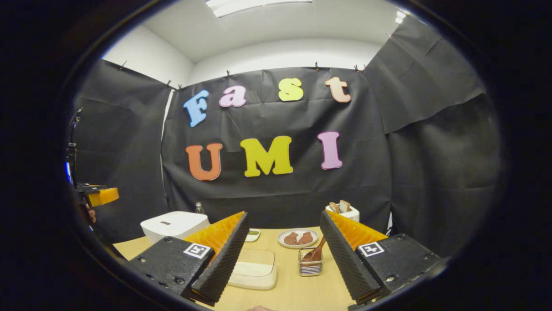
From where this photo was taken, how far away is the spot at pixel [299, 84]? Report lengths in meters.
1.045

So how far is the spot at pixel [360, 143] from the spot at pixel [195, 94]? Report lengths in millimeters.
1497

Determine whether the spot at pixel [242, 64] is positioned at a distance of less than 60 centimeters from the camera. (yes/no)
no

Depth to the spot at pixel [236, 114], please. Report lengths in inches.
41.7

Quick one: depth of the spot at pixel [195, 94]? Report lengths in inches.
43.8

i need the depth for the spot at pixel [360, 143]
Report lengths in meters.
0.950

